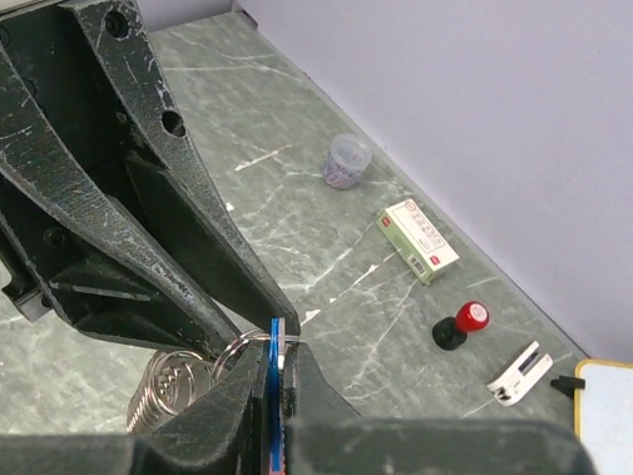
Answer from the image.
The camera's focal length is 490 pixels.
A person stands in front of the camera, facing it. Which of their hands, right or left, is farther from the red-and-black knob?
Right.
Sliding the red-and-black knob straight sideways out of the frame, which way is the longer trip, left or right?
Left.
